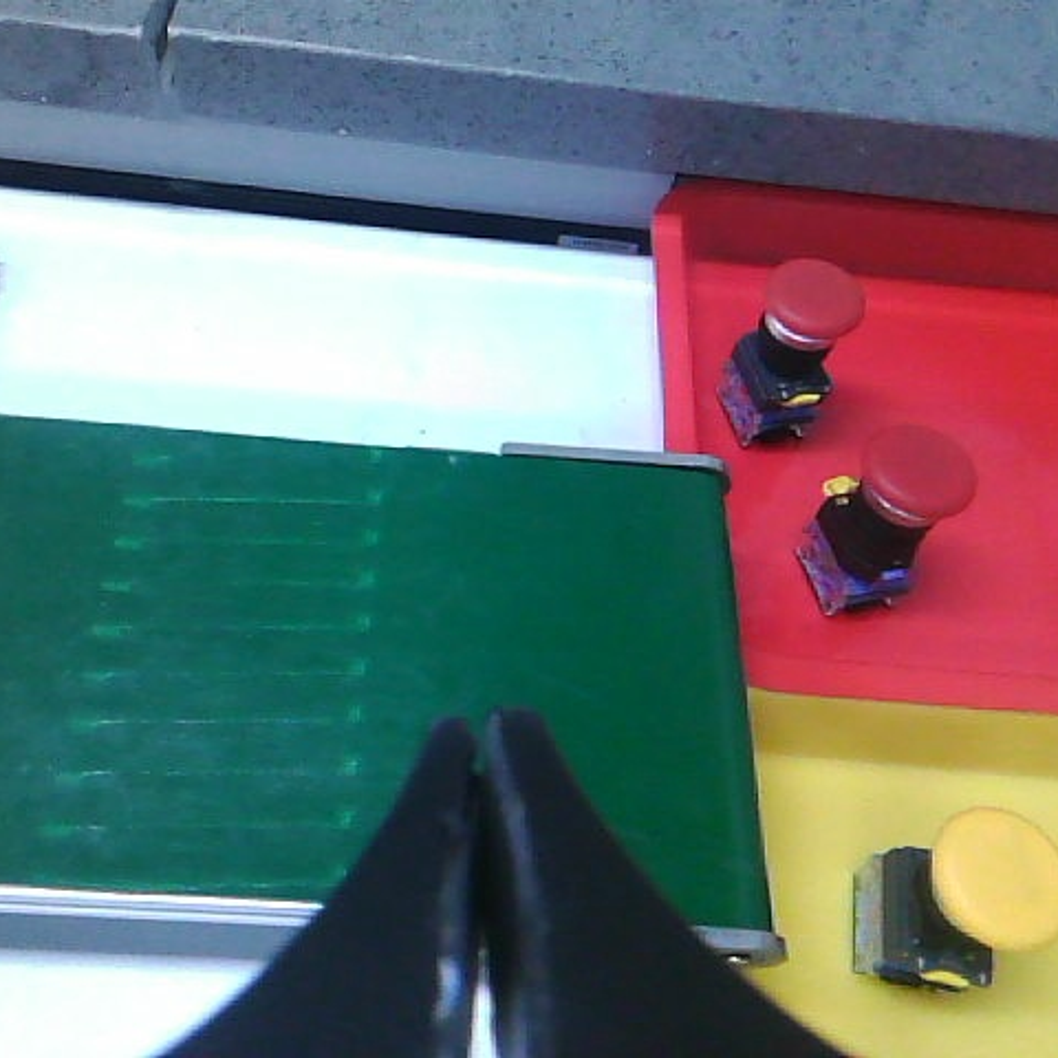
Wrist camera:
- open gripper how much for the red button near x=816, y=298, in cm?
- Somewhere near 3.6 centimetres.
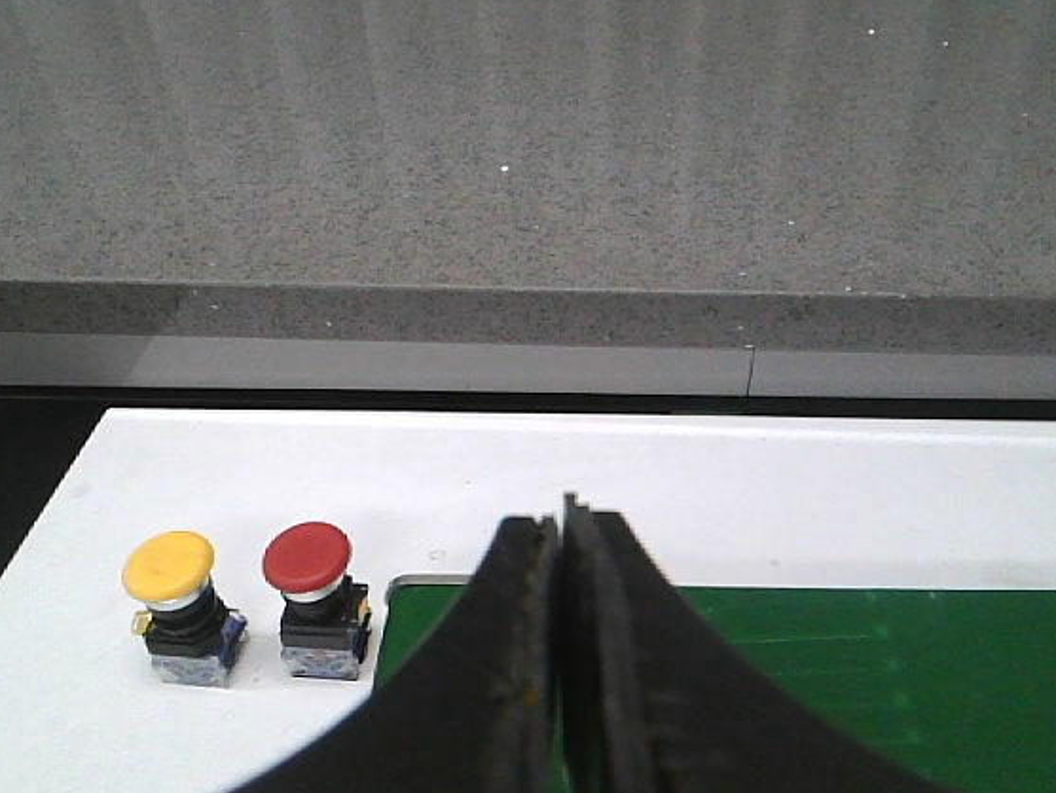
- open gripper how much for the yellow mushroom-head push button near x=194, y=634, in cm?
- Somewhere near 4.0 centimetres.
